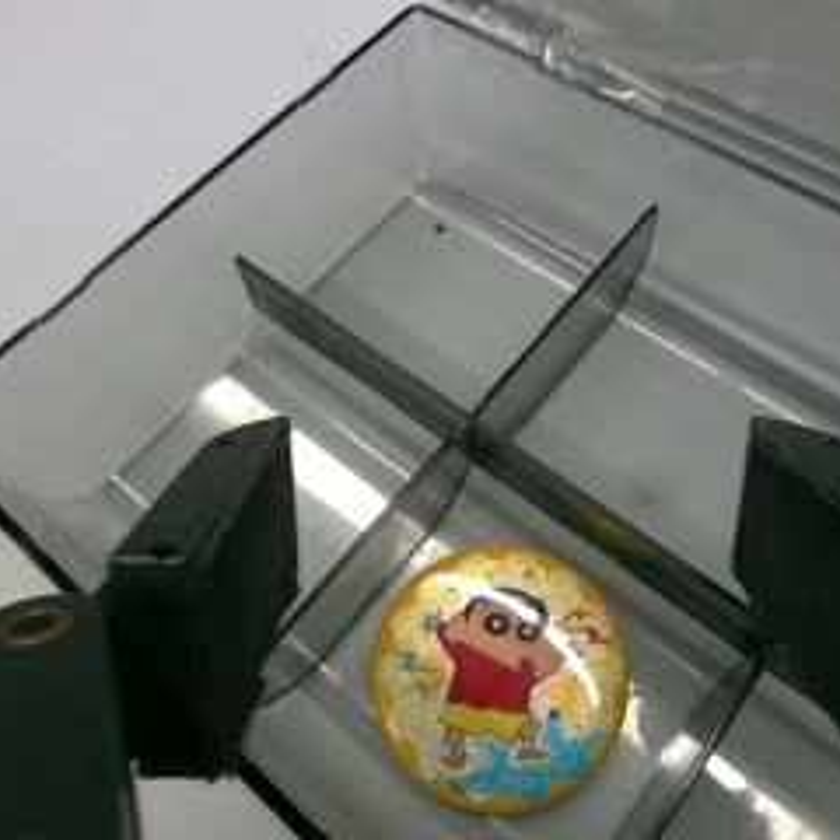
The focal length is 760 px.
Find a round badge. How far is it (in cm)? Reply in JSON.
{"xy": [498, 656], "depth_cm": 12.8}
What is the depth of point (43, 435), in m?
0.136
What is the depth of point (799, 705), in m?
0.127
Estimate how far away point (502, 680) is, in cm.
12.6
